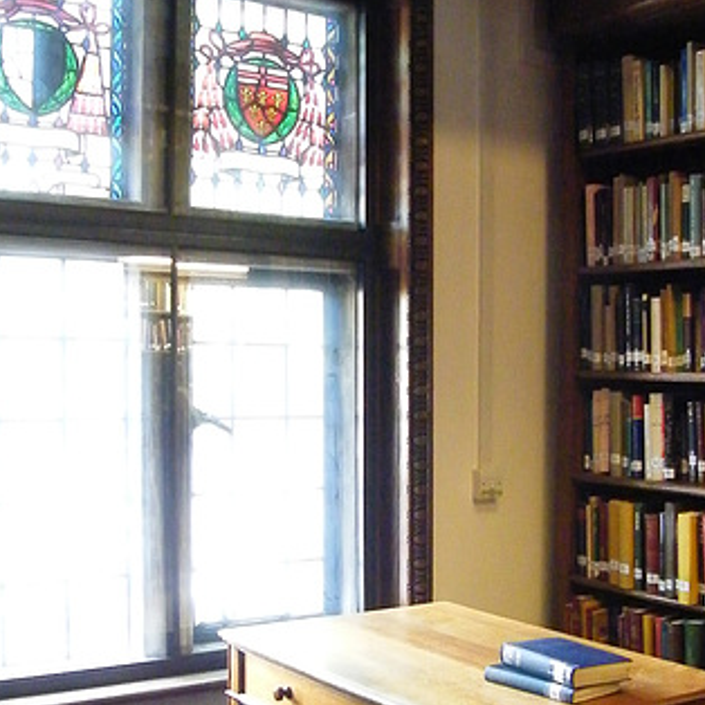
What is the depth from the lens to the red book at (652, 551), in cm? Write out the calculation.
Edges: (653, 513), (653, 588)
Real size across the view ≈ 24.0 cm
Apparent size = 588 − 513 = 75 px
Focal length ≈ 1190 px
Distance from the camera = focal length × real size / apparent size = 1190 × 24.0 / 75 = 380.8 cm
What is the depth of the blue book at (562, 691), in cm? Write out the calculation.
Edges: (483, 674), (616, 692)
Real size across the view ≈ 27.9 cm
Apparent size = √((616 − 483)² + (692 − 674)²) = 134 px
Distance from the camera = focal length × real size / apparent size = 1190 × 27.9 / 134 = 247.8 cm
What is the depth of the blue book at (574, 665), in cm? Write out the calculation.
Edges: (500, 648), (630, 674)
Real size across the view ≈ 27.9 cm
Apparent size = √((630 − 500)² + (674 − 648)²) = 133 px
Distance from the camera = focal length × real size / apparent size = 1190 × 27.9 / 133 = 249.6 cm
